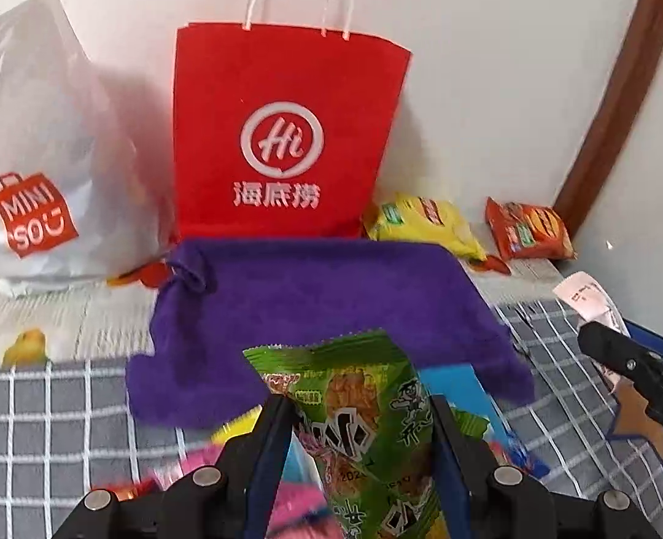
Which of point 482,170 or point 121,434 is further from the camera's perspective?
point 482,170

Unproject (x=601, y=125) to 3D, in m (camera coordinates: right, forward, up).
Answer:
(0.492, 0.537, 0.286)

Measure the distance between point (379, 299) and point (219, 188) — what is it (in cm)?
21.9

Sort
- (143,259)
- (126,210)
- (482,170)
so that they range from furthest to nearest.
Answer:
(482,170), (143,259), (126,210)

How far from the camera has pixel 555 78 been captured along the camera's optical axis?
490 mm

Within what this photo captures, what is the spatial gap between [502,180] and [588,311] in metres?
0.510

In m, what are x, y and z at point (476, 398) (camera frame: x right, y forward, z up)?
(0.116, 0.275, -0.102)

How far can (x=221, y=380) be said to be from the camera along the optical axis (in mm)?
309

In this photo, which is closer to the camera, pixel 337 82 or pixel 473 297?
pixel 337 82

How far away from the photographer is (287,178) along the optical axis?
404 millimetres

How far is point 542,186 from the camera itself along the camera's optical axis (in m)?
0.642

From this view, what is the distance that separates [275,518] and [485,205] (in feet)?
2.005

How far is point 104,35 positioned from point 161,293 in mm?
318

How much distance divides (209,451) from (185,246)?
0.245 m

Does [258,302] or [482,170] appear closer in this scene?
[258,302]

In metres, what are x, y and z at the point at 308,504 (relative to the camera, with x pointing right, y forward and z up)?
(-0.016, 0.197, -0.141)

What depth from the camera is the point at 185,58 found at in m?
0.292

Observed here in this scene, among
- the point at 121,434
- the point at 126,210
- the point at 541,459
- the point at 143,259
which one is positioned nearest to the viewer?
the point at 121,434

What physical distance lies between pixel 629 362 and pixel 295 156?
1.149ft

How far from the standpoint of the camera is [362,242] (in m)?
0.466

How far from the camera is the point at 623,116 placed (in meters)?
0.499

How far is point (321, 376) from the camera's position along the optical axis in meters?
0.098

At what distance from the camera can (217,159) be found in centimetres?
37.2
